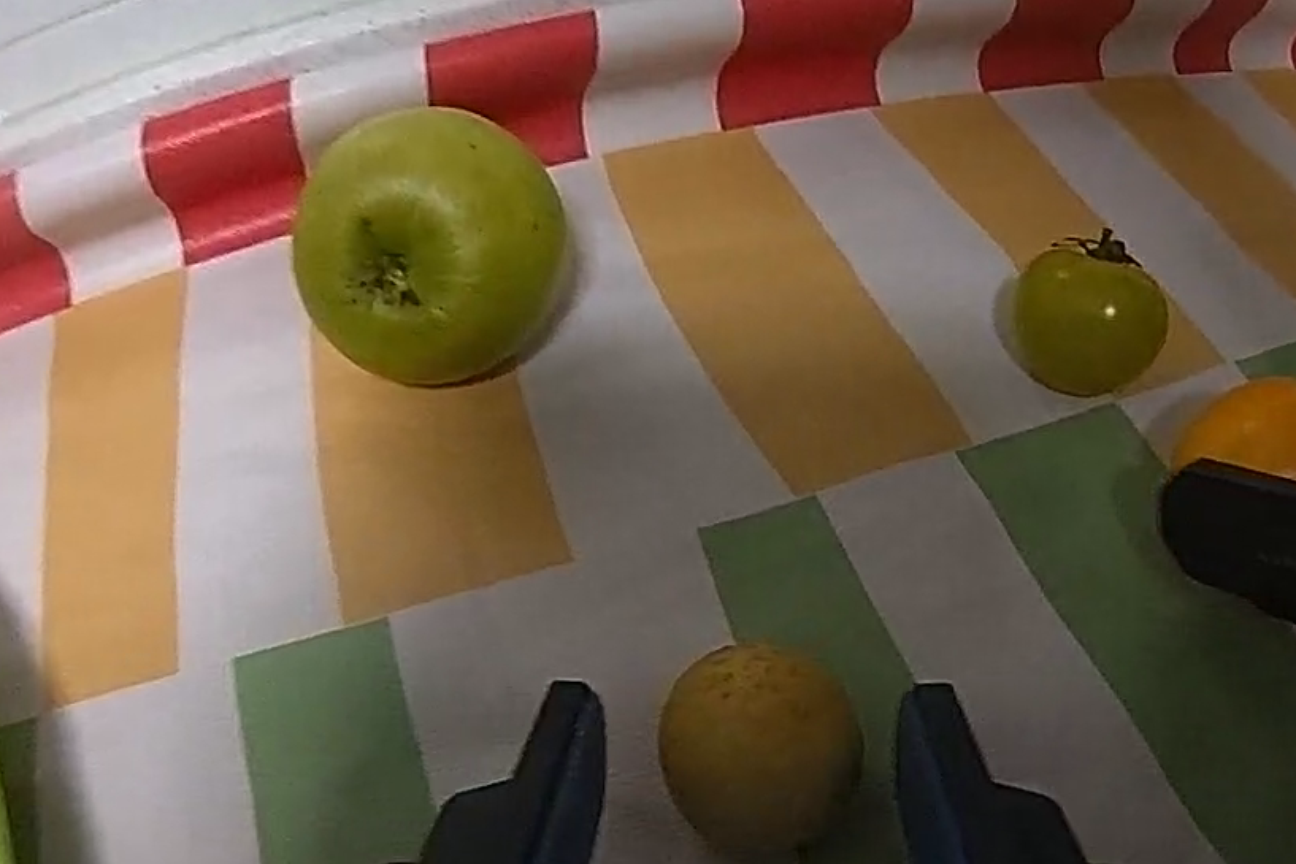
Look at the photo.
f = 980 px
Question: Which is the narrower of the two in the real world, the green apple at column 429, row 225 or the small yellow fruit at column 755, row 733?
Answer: the small yellow fruit

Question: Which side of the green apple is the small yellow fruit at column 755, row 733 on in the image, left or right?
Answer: right

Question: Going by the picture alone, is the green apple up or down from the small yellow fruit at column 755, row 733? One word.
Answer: up

